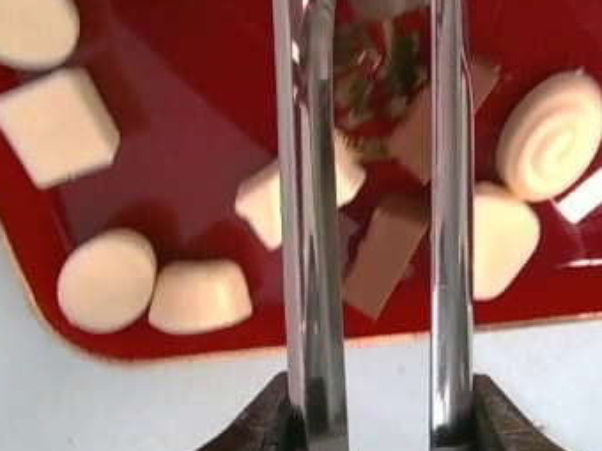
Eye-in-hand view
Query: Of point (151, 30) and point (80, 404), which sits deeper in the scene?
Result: point (80, 404)
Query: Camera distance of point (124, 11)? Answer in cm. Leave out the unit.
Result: 23.2
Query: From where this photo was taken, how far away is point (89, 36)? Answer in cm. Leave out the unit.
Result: 23.6
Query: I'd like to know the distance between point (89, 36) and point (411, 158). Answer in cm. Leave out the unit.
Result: 10.1
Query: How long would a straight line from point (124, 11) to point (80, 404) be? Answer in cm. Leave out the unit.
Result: 15.0
